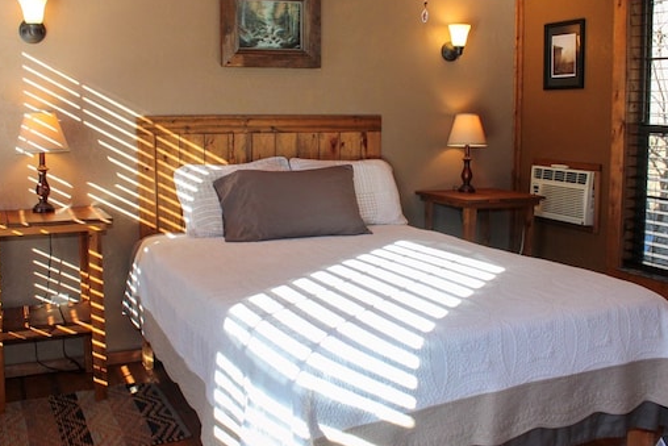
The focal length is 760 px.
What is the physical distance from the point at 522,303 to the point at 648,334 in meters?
0.47

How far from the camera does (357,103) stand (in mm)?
4569

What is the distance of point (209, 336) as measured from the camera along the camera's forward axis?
2.56 metres

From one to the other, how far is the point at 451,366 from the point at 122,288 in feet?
7.72

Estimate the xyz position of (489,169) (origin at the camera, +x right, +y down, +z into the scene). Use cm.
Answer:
(104, -36, 507)

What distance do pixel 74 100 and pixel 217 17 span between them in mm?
882

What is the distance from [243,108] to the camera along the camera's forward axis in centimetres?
426

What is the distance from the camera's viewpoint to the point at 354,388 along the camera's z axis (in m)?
2.11

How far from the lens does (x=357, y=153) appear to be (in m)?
4.59

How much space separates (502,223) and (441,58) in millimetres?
1191

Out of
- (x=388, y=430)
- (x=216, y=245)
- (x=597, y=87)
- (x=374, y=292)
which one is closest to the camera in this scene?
(x=388, y=430)

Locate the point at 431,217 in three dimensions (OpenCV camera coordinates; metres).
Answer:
(0.62, -0.03, 4.79)

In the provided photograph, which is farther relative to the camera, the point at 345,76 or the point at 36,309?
the point at 345,76

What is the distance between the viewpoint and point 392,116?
4.69 metres

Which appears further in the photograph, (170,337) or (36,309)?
(36,309)

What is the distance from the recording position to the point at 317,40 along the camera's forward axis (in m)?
4.35

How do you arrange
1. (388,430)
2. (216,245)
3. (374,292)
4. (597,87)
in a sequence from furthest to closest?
(597,87) > (216,245) > (374,292) > (388,430)

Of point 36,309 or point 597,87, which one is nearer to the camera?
point 36,309

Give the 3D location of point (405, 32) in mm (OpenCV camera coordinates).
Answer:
(441, -1173, 4643)

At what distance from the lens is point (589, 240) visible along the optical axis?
15.1 ft

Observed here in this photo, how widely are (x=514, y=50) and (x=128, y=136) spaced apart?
261 centimetres

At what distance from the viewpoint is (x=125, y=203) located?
403 cm

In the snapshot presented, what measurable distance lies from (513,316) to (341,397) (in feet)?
2.23
